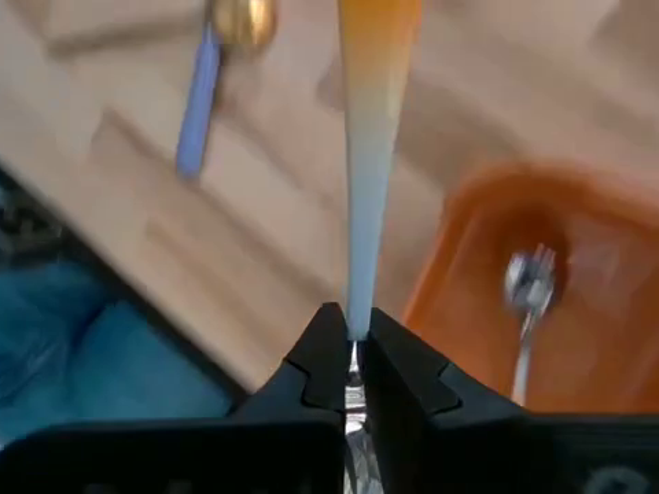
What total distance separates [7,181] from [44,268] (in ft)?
0.276

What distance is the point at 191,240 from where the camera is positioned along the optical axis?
0.994ft

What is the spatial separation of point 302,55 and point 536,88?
0.416 ft

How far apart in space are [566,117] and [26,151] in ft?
1.211

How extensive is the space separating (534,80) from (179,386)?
0.306 meters

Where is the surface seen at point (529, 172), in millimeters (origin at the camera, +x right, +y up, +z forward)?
(103, 39, 230)

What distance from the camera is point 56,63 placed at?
311 mm

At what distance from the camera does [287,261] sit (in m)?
0.283

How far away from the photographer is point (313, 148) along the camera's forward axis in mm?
264

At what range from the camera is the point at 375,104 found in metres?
0.070

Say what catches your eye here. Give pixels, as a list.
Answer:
- slim red-pink-handled utensil (370, 83)

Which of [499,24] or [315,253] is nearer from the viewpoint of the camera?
[499,24]

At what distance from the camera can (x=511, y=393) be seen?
254 millimetres

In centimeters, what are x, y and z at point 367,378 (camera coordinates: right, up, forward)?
(0.7, -2.6, 8.9)

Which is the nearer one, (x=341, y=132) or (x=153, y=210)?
(x=341, y=132)

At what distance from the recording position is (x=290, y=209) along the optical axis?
27.6cm

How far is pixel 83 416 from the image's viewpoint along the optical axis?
36.9 centimetres

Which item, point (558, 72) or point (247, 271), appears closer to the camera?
point (558, 72)
